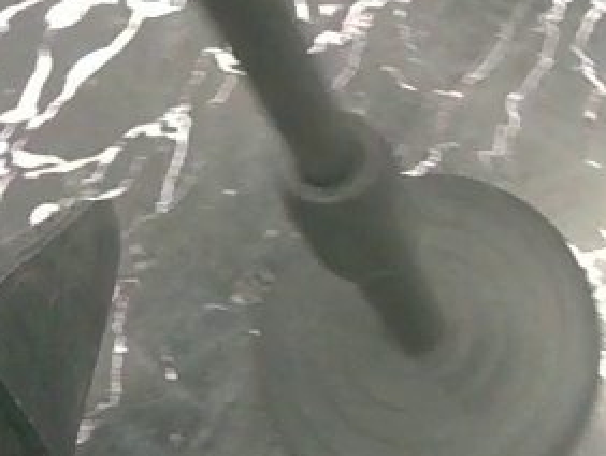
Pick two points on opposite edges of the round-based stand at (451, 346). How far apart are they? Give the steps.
True size ≈ 11.2 cm
Edge pixels: (294, 455), (577, 260)
Size in pixels = √((577 − 294)² + (455 − 260)²) = 344 px
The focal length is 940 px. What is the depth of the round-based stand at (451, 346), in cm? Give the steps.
Distance = focal length × true size / size in pixels = 940 × 11.2 / 344 = 30.6 cm
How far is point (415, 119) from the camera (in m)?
0.335
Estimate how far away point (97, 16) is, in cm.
37.7
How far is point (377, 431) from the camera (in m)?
0.299
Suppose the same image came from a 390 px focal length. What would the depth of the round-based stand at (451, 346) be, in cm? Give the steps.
Distance = focal length × true size / size in pixels = 390 × 11.2 / 344 = 12.7 cm
